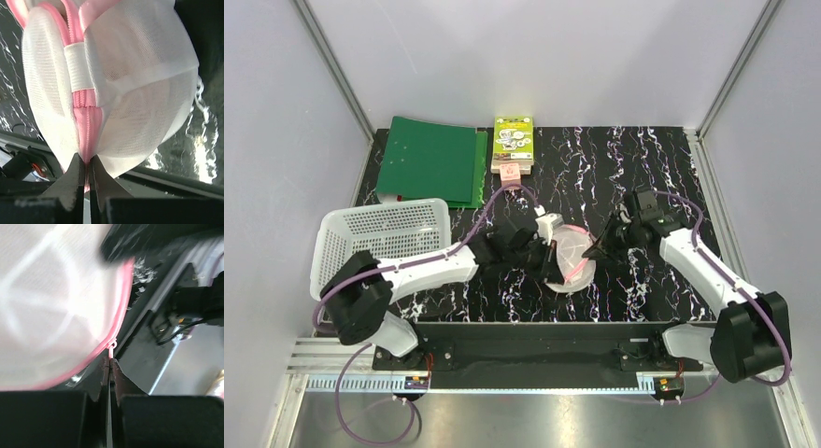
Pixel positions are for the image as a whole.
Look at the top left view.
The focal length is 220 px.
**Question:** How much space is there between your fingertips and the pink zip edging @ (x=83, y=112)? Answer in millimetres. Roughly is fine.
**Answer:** It measures 41 millimetres.

